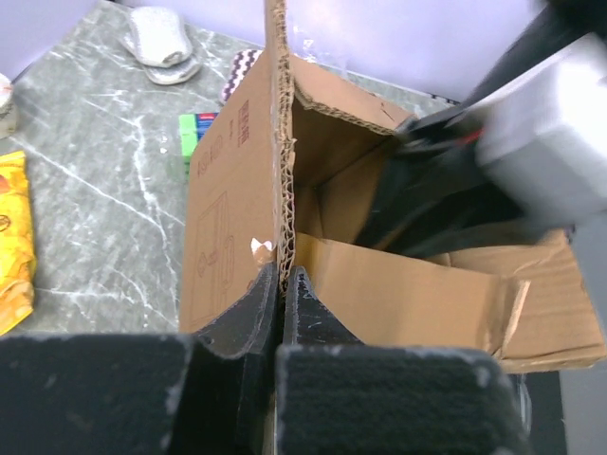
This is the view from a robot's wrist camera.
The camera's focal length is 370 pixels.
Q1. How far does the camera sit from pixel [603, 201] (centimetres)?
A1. About 11.6 cm from the camera.

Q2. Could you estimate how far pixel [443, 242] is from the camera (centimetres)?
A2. It's about 22.0 cm away.

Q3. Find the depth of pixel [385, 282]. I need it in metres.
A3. 0.232 m or so.

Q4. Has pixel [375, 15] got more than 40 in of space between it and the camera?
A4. no

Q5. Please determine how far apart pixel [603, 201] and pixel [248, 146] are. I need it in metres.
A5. 0.148 m or so.

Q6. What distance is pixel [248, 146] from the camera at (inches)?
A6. Somewhere near 7.5 in.

